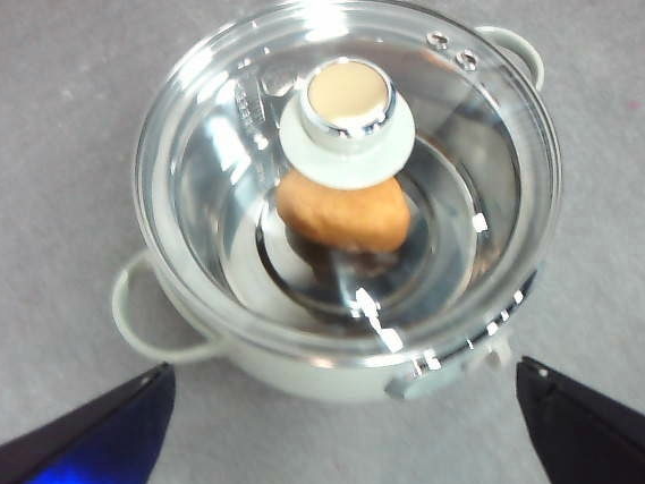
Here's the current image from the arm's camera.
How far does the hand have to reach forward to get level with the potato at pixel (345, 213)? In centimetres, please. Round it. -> Approx. 19 centimetres
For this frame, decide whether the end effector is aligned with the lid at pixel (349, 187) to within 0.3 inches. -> Nope
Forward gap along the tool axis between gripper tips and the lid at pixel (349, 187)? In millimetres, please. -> Approx. 151 millimetres
